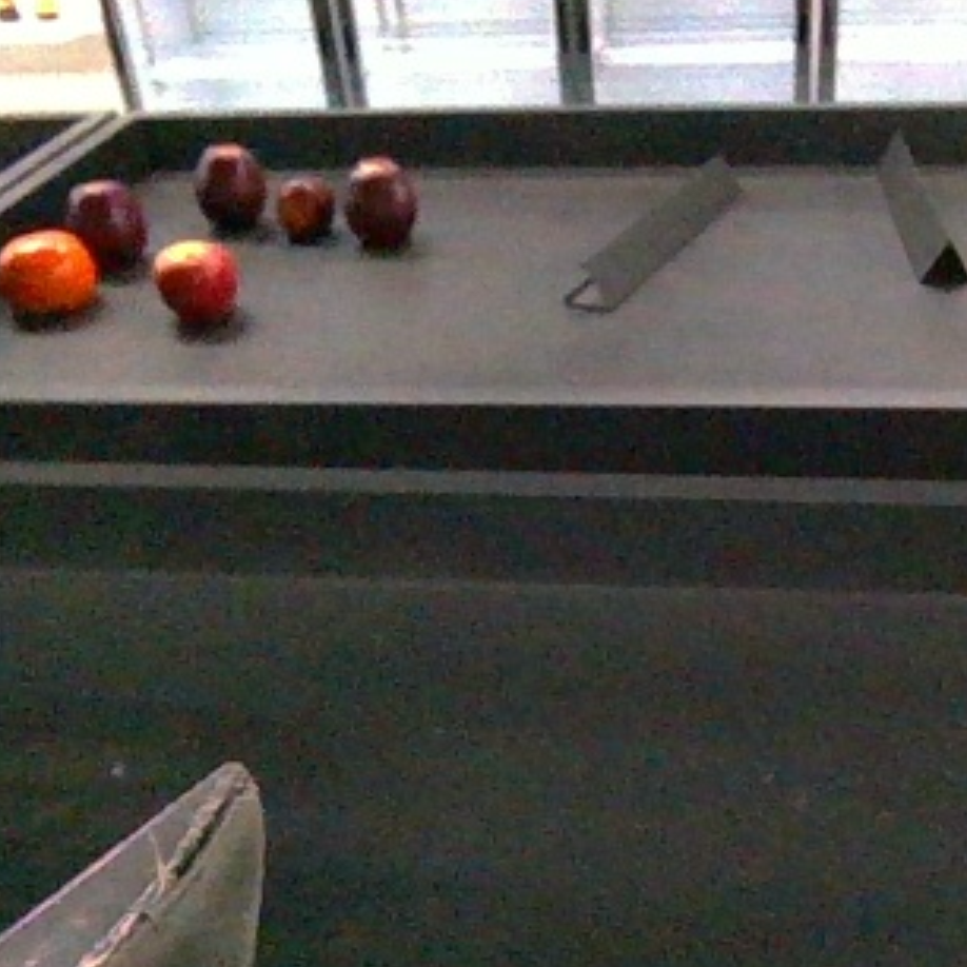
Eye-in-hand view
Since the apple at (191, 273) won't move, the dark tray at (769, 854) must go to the left in the image to meet it.
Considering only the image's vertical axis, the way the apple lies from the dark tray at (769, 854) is up.
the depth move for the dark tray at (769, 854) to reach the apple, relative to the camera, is farther
